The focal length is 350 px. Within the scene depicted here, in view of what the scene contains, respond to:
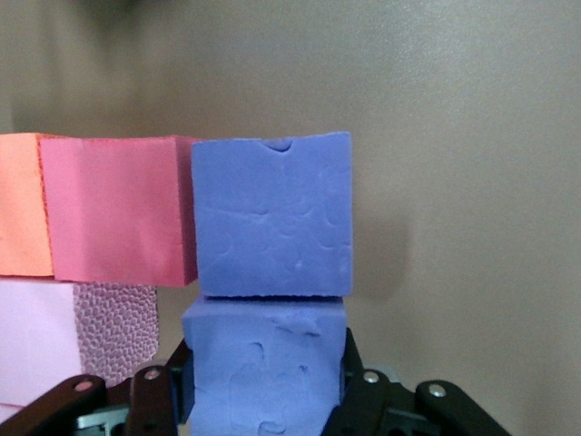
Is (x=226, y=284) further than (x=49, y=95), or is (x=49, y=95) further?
(x=49, y=95)

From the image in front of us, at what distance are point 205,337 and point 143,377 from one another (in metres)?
0.024

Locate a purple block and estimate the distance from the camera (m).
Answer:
(263,381), 0.130 m

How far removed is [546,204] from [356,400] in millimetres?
134

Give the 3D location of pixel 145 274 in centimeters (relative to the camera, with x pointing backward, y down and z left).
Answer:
(-14.0, 2.1, 5.9)

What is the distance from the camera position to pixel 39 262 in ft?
0.484

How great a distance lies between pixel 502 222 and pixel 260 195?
121 millimetres

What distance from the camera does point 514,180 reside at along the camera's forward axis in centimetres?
16.5

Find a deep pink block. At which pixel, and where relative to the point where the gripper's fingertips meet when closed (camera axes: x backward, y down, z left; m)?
[118,209], offset (0.026, -0.067, 0.059)

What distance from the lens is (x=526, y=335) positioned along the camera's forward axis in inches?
6.83

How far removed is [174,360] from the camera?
127mm

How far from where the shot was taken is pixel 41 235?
0.145 meters

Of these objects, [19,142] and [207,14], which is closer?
[19,142]

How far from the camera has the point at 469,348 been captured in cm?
17.9

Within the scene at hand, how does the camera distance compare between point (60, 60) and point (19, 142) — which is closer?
point (19, 142)

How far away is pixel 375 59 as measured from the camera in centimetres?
16.9

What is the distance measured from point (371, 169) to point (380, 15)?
7.3 cm

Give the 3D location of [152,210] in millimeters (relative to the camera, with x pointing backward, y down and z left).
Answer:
(-136, -4, 54)

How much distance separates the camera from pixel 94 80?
0.641 feet
